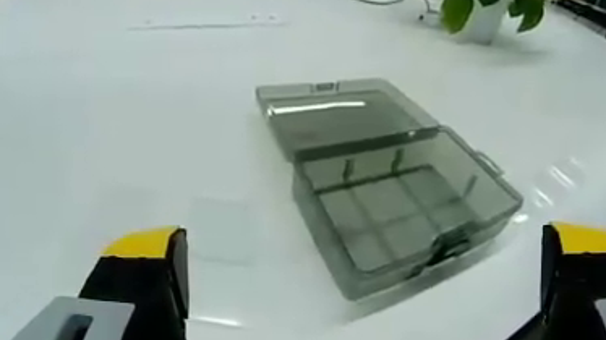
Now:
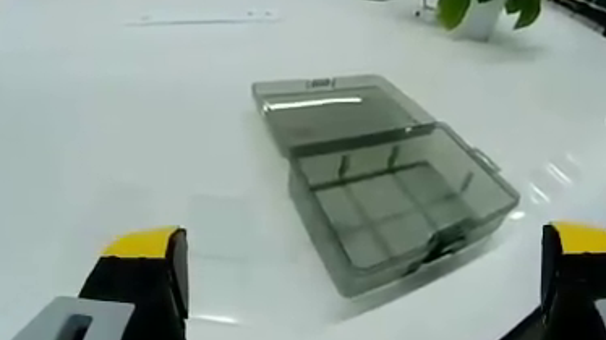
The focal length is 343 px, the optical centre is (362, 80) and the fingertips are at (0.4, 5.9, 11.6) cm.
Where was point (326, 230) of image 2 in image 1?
[330, 233]
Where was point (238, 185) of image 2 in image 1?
[241, 188]
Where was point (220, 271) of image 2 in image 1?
[222, 273]
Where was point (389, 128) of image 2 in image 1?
[392, 132]
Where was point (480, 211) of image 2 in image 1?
[483, 214]
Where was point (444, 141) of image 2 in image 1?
[448, 145]
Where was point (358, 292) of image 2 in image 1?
[363, 294]
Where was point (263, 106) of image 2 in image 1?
[267, 109]
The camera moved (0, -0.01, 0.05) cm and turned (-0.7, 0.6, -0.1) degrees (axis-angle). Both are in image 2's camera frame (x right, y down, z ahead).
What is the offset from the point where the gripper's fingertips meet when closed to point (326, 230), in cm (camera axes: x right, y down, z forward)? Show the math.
Match in image 1: (330, 233)
Lens distortion: small
Without the rotation = (330, 233) rotated by (0.7, -0.6, 0.1) degrees = (326, 228)
Parallax in y = 228 - 230 = -2 px, too small to triangulate
Estimated depth: about 20.3 cm
Right of the camera: about -2.3 cm
Down from the camera: about 9.6 cm
Offset = (right, down, depth) - fingertips = (-2.3, 9.6, 20.3) - (0.4, 5.9, 11.6) = (-2.7, 3.7, 8.7) cm
Between the fingers? no
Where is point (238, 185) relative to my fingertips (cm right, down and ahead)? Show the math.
Match in image 1: (241, 188)
Lens distortion: too large to triangulate
Estimated depth: about 26.6 cm
Right of the camera: about -10.4 cm
Down from the camera: about 8.9 cm
Offset = (right, down, depth) - fingertips = (-10.4, 8.9, 26.6) - (0.4, 5.9, 11.6) = (-10.8, 3.0, 15.0) cm
Between the fingers? no
